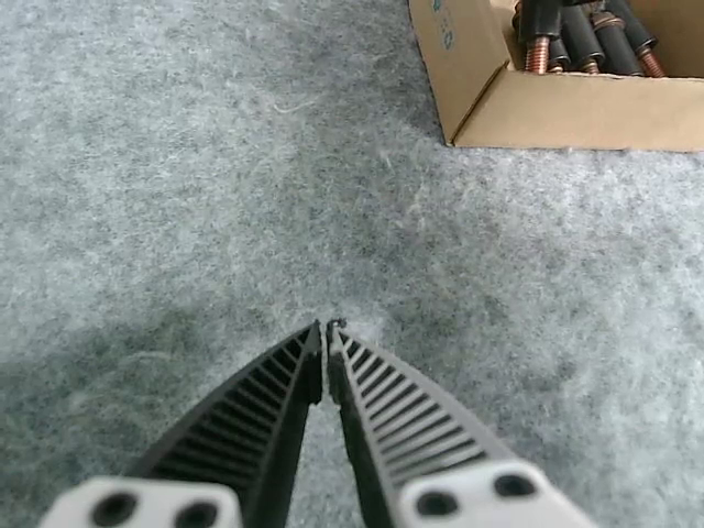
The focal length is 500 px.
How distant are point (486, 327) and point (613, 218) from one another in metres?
0.09

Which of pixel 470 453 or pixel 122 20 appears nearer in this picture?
pixel 470 453

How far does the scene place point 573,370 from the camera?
0.19 meters

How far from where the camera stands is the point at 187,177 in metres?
0.19

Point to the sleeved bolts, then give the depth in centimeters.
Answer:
(578, 37), 25.7 centimeters

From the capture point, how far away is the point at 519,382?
183mm

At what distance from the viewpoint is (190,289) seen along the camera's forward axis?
17.4 centimetres

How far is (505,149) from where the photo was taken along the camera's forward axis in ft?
0.77

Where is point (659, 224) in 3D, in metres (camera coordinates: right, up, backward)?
(0.145, 0.018, -0.235)

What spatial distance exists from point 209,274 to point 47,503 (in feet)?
0.27

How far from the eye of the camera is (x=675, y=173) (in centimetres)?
25.5

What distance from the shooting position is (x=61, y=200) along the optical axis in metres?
0.18

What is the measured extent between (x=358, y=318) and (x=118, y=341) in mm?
81

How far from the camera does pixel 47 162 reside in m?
0.18

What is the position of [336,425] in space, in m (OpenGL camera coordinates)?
(-0.005, -0.053, -0.164)

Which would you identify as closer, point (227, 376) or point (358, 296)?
point (227, 376)

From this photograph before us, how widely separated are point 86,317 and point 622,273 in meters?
0.21

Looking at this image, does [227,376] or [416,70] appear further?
[416,70]
